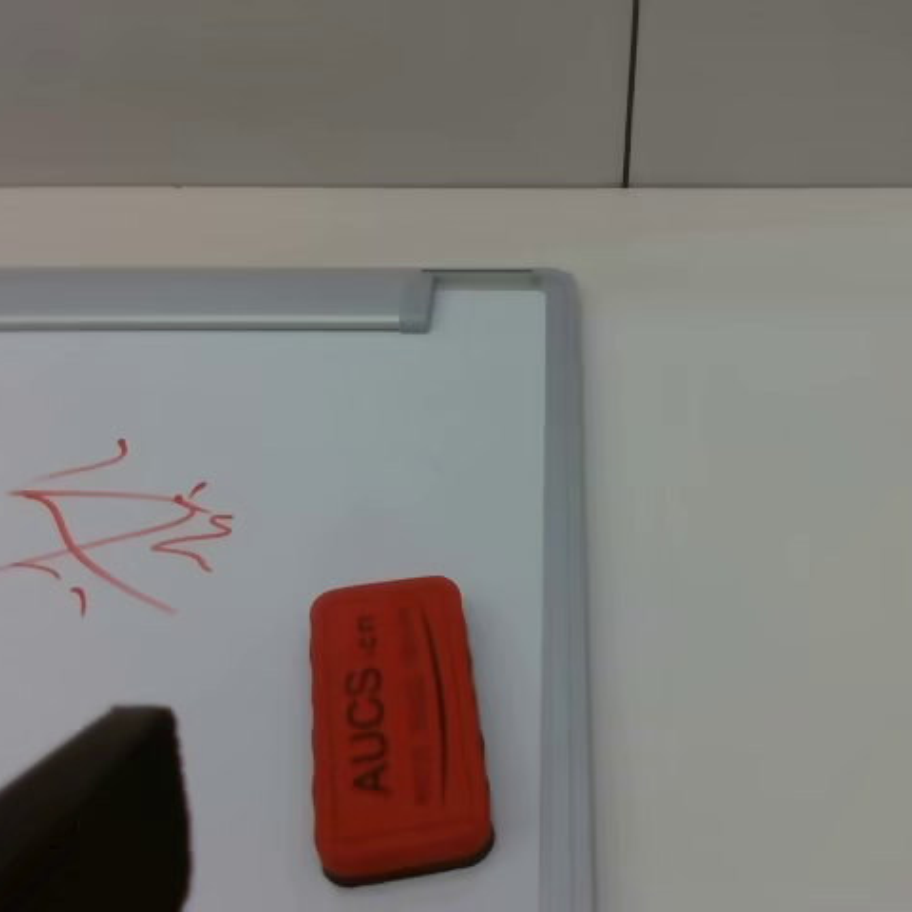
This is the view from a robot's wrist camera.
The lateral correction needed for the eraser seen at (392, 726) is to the left.
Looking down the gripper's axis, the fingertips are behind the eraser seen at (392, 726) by 21.9 cm.
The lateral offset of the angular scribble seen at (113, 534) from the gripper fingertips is 17.5 cm left.
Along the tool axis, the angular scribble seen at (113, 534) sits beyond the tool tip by 32.2 cm.
